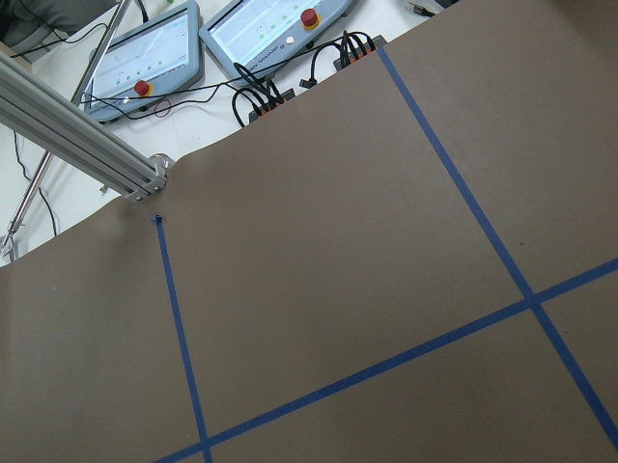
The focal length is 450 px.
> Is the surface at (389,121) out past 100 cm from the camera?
No.
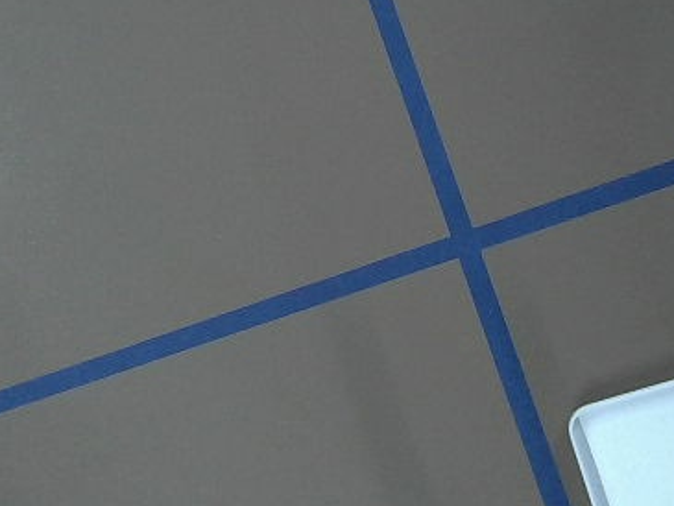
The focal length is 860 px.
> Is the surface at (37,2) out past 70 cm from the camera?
No.
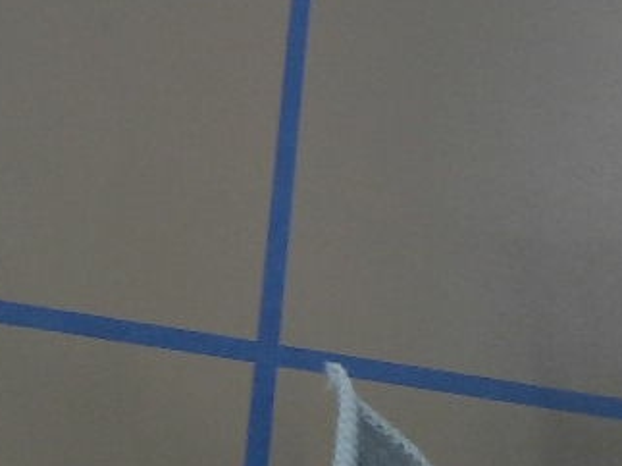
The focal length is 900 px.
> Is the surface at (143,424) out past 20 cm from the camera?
Yes.
